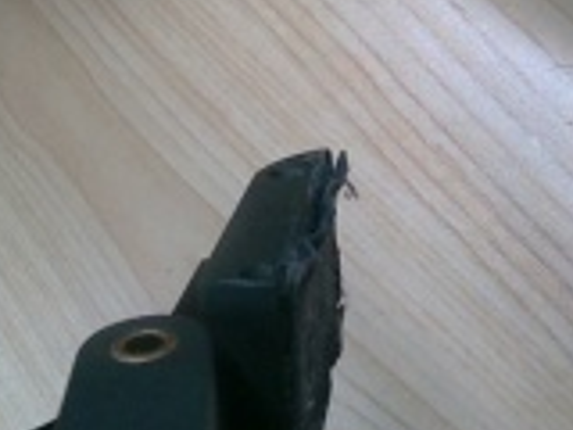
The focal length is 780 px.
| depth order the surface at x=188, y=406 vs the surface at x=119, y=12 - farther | the surface at x=119, y=12 |
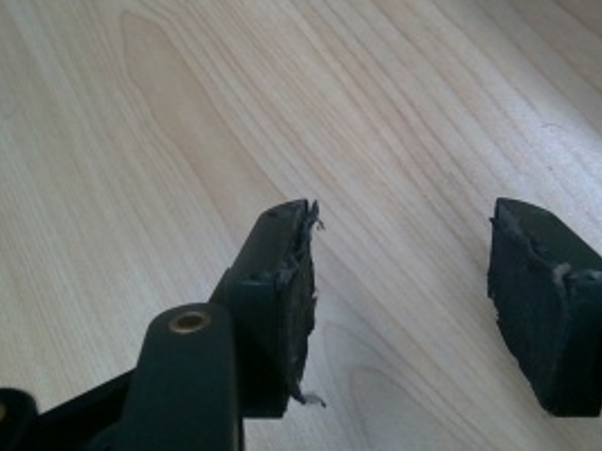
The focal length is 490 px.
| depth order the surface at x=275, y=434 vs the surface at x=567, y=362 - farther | the surface at x=275, y=434 |
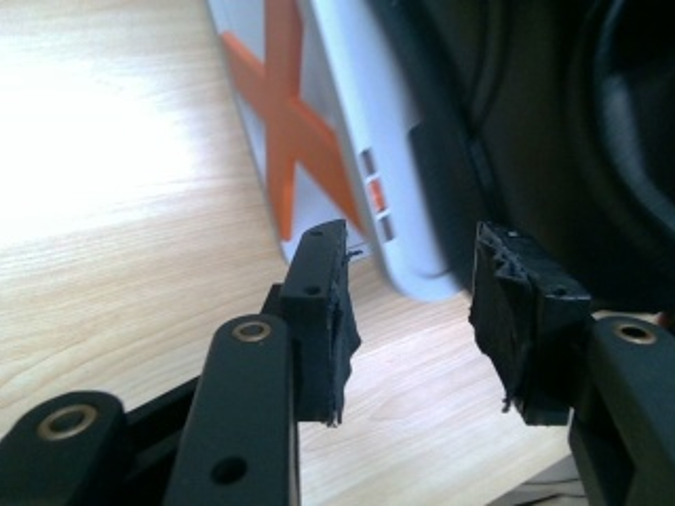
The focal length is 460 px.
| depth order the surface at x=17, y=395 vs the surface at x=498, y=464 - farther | the surface at x=498, y=464 |
